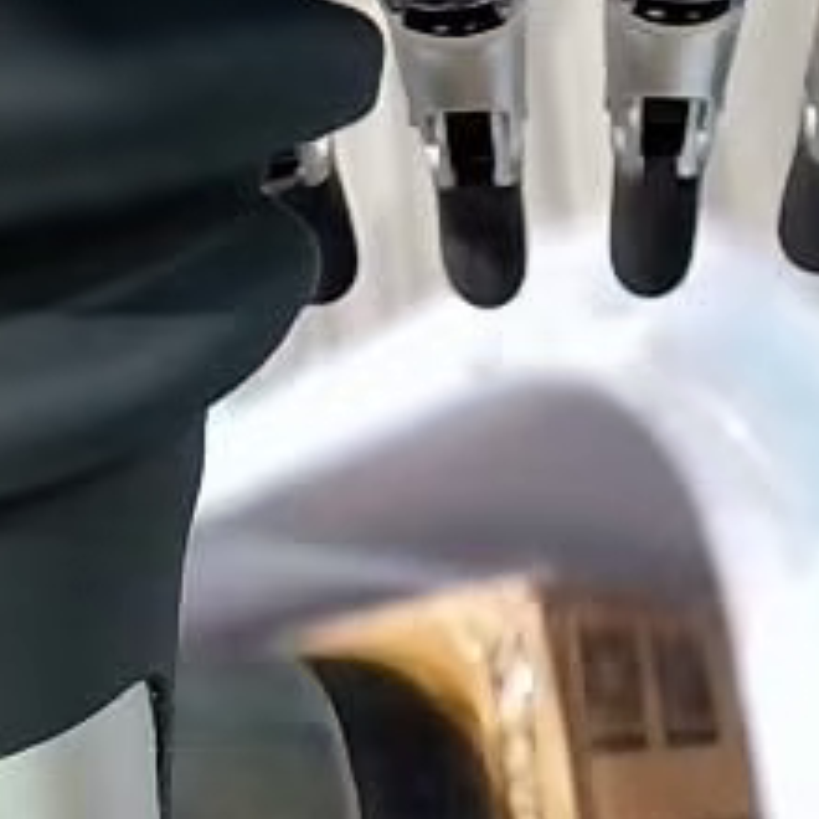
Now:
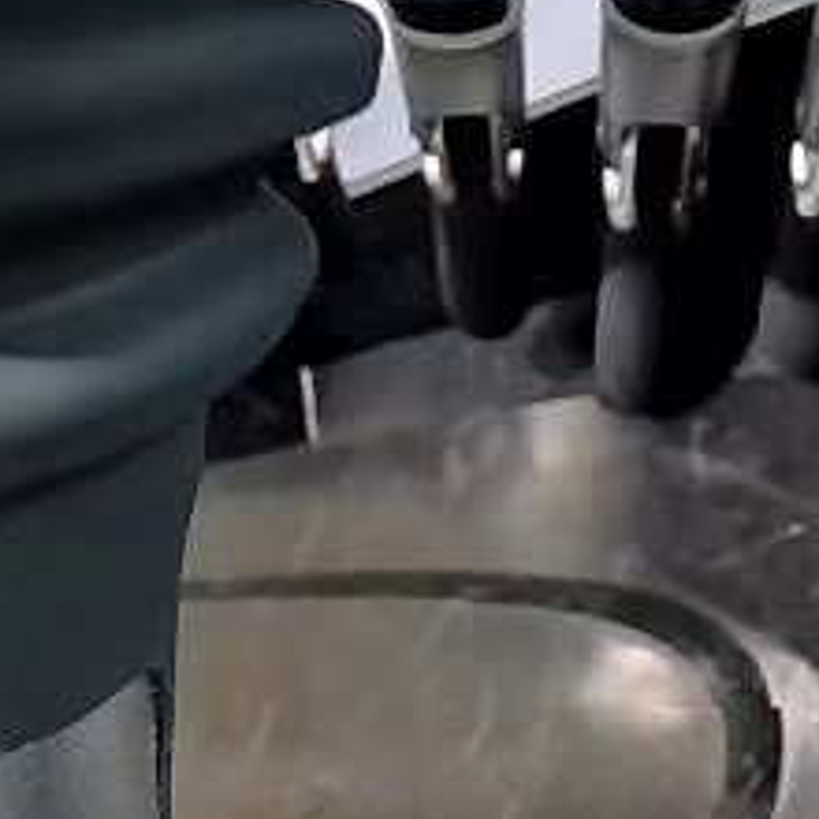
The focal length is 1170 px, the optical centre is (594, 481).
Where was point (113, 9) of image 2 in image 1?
on the gripper
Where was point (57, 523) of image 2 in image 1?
on the gripper
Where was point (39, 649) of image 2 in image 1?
on the gripper
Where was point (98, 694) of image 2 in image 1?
on the gripper
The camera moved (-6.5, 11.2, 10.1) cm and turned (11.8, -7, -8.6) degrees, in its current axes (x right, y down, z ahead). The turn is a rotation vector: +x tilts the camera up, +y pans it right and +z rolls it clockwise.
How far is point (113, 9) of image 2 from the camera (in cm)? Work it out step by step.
Same point in image 1: it moves with the camera, so can't triangulate
Depth ≈ 5.1 cm
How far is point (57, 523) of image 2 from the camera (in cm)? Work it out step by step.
Same point in image 1: it moves with the camera, so can't triangulate
Depth ≈ 5.9 cm
